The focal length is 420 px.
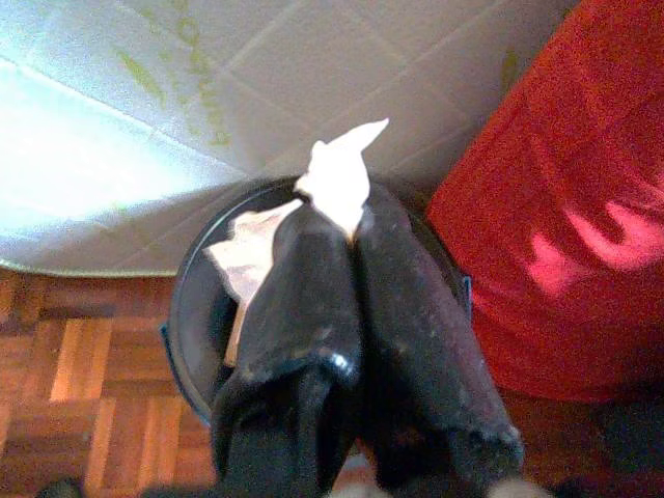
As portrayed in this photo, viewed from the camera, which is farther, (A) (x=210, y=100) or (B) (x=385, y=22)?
(A) (x=210, y=100)

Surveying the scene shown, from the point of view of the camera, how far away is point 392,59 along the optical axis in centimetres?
31.3

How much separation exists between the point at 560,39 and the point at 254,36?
0.19 metres

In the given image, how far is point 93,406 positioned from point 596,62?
753 mm

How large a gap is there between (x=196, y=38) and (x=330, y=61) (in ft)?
0.31

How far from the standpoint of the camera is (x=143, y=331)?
2.297 feet

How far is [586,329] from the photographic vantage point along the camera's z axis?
44.9 cm

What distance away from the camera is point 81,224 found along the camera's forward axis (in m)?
0.53

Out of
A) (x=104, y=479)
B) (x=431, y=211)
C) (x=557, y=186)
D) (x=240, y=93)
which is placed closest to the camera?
(x=557, y=186)

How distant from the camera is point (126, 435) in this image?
64.0 centimetres

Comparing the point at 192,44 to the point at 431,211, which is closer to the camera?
the point at 192,44

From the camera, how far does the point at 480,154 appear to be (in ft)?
1.12

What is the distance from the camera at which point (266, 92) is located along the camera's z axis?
1.106ft

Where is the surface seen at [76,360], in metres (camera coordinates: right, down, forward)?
(-0.411, 0.187, 0.680)

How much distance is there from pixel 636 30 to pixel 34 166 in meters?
0.48

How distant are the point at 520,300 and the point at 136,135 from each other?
1.285 ft

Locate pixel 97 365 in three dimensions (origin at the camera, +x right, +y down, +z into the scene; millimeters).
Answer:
(-377, 196, 679)

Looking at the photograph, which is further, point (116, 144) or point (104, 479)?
point (104, 479)

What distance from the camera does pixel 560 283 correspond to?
0.36 m

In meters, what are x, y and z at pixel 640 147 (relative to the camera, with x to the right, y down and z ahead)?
(0.159, -0.050, 0.214)

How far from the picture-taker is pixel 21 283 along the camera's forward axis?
0.72 m

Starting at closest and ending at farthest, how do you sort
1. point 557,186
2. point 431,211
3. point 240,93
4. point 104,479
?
point 557,186 < point 240,93 < point 431,211 < point 104,479

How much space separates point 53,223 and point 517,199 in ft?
1.74
